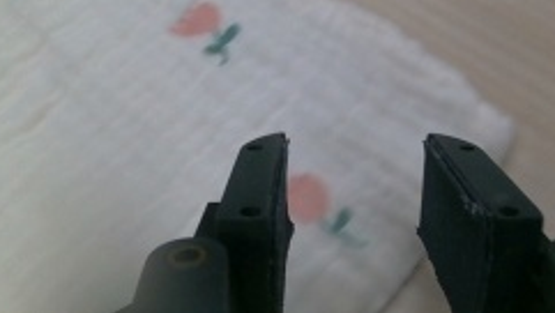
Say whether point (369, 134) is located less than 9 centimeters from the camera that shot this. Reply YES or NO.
NO.
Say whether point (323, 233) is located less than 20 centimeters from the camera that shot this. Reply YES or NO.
YES.
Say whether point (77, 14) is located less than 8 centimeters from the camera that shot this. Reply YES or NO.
NO.
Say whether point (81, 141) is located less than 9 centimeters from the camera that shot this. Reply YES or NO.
NO.
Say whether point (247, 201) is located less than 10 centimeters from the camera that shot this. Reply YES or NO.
YES.
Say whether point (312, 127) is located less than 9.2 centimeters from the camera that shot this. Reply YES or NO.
NO.
